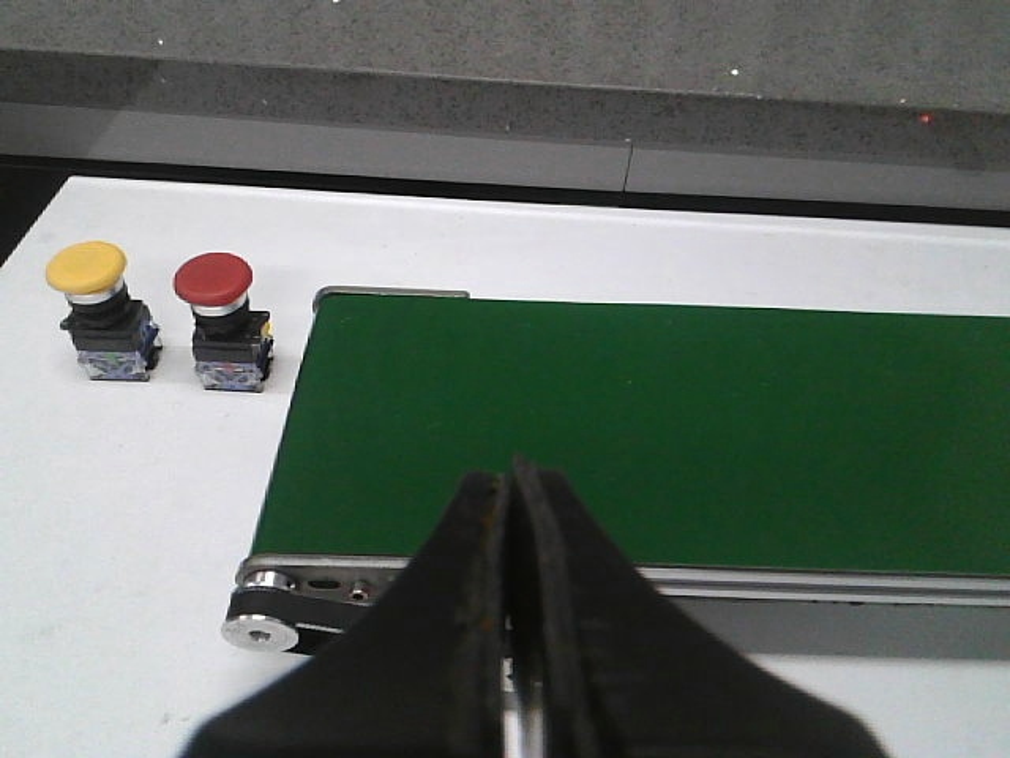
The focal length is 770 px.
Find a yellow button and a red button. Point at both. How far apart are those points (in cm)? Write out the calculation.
Yellow button: at (86, 267), depth ≈ 39.9 cm
Red button: at (212, 277), depth ≈ 40.0 cm
Gap across the image ≈ 6.4 cm
Depth gap = 40.0 - 39.9 = 0.1 cm
Total distance = √(gap across the image² + depth gap²) = √(6.4² + 0.1²) = 6.4 cm
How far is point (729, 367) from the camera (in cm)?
37.8
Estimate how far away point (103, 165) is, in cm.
58.5
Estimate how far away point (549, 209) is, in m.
0.580
